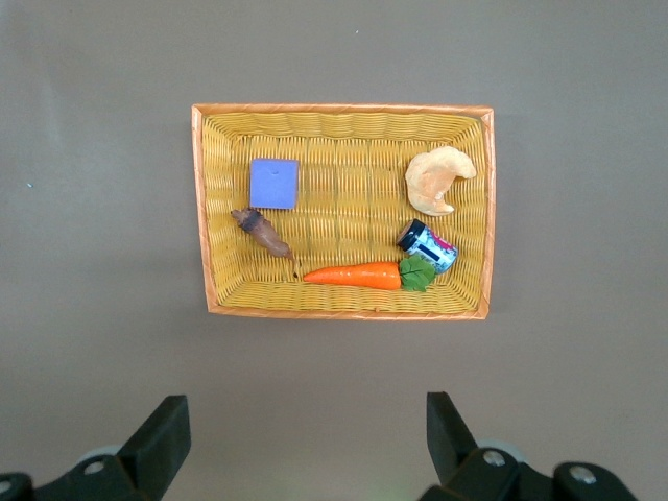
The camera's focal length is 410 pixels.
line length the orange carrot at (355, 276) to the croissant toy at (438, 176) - 7.1 inches
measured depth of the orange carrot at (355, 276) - 23.1 inches
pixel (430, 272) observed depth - 22.6 inches
